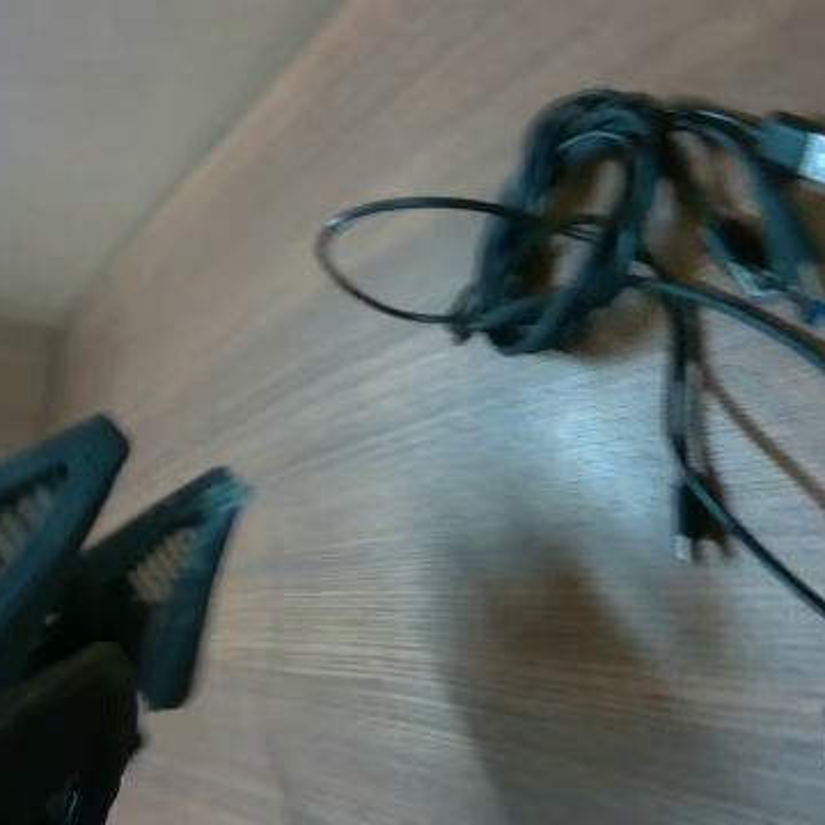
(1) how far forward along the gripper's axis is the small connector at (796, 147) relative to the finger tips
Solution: 5.7 in
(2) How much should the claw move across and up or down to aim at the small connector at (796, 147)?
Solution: right by 3.2 in, then up by 2.1 in
